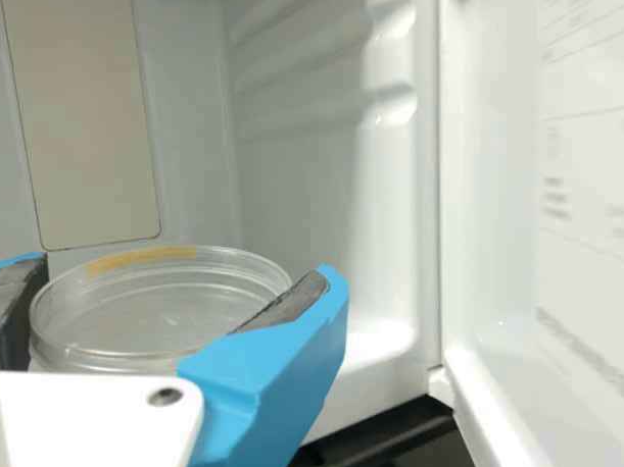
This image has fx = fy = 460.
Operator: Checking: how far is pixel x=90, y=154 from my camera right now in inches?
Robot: Close to 15.1 inches.
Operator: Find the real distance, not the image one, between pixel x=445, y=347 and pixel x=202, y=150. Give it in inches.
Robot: About 11.2 inches, straight-line.
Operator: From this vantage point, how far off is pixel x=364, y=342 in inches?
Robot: Somewhere near 10.9 inches.
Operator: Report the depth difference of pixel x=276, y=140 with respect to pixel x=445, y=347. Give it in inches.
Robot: By about 4.4 inches.
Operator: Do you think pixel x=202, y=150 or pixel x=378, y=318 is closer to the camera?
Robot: Pixel x=378, y=318 is closer to the camera.
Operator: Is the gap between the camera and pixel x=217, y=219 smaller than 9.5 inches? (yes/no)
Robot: No.
